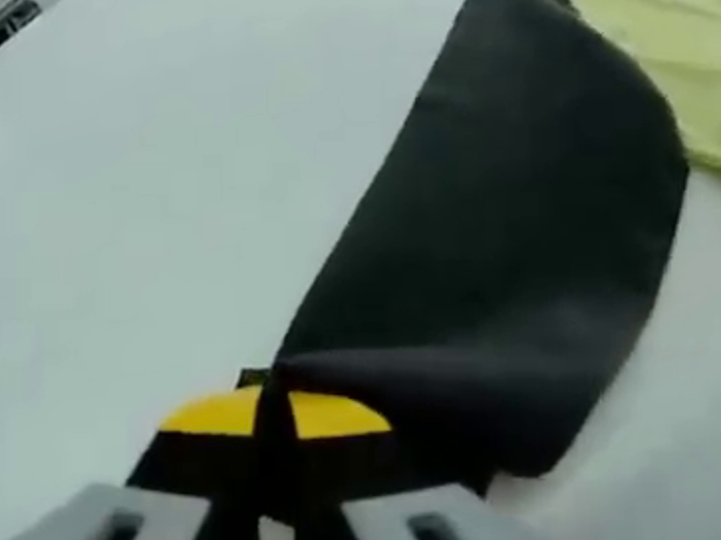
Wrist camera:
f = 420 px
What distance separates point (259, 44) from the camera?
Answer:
approximately 25.4cm
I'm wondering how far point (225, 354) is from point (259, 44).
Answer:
approximately 21.3cm
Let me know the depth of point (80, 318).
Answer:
approximately 18.2cm
